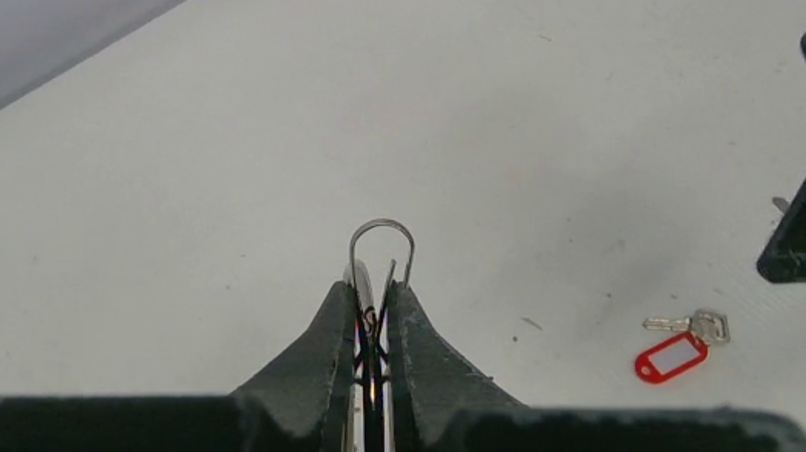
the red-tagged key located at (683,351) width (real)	0.022 m
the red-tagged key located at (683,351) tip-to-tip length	0.049 m
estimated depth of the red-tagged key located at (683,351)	0.389 m
